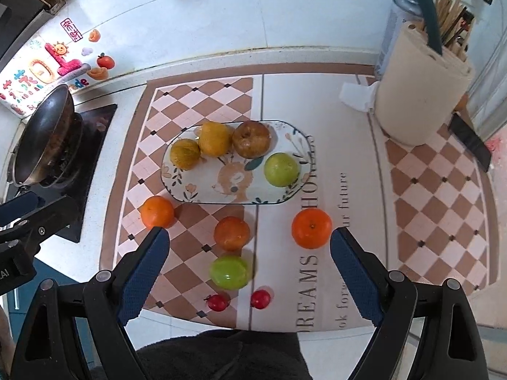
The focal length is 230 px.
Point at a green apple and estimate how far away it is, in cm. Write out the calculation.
Position in the image: (281, 169)
Edges: (268, 157), (293, 182)
Apparent size = sqrt((293 - 268)^2 + (182 - 157)^2) = 35 px
Real size: about 5.3 cm
Depth = focal length * real size / apparent size = 230 * 5.3 / 35 = 34.8 cm
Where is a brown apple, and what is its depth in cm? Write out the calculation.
Position in the image: (251, 138)
Edges: (232, 139), (270, 139)
Apparent size = 270 - 232 = 38 px
Real size: about 6.3 cm
Depth = focal length * real size / apparent size = 230 * 6.3 / 38 = 38.1 cm
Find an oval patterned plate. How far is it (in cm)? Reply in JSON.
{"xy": [229, 178], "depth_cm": 39.9}
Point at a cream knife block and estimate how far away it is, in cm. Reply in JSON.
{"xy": [423, 84], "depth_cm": 24.5}
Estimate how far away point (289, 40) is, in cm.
44.8
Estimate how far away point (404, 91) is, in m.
0.287
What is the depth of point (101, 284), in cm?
6.4
